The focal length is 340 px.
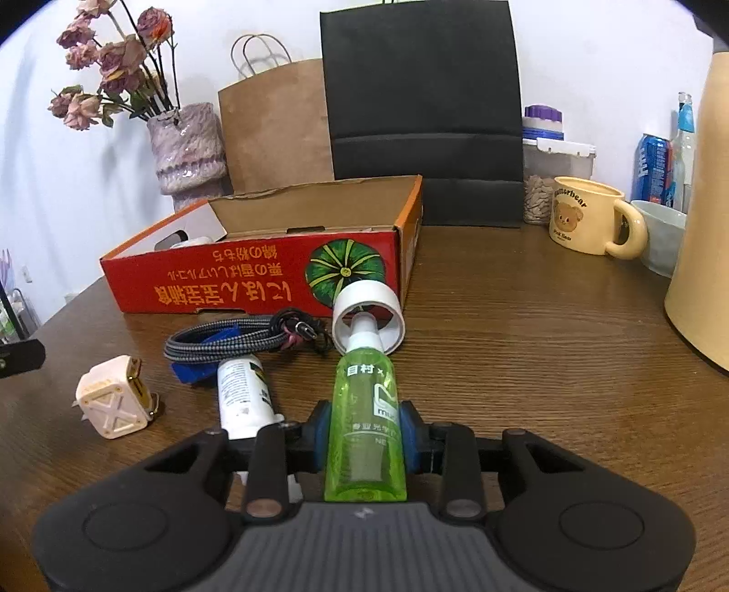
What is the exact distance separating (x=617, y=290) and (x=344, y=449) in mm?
300

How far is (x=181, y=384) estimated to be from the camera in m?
0.21

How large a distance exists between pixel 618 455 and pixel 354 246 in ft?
0.67

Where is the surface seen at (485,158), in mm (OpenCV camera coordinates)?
(151, -217, 372)

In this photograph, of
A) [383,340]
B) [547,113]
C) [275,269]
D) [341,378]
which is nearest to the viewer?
[341,378]

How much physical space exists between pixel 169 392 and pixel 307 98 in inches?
17.49

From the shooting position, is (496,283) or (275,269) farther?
(496,283)

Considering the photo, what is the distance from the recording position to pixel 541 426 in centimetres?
15.6

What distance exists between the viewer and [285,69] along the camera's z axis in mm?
393

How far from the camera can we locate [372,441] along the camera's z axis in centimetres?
11.0

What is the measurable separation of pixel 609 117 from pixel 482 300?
45.8 cm

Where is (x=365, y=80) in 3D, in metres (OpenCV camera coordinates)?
(0.000, -0.319, 0.349)

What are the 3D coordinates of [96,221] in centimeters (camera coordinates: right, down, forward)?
(-76.1, -30.5, 69.4)

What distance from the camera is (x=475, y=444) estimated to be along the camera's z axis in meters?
0.08

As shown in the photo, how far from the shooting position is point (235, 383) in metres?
0.17

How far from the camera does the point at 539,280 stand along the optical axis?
286 millimetres

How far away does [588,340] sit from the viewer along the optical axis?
0.21 m

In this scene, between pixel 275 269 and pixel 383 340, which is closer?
pixel 383 340

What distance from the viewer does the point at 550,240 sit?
36.7cm

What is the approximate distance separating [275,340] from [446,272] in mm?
188

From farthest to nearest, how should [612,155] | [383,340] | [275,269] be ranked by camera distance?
[612,155] → [275,269] → [383,340]

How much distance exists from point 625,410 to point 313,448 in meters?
0.18

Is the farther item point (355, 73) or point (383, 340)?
point (355, 73)
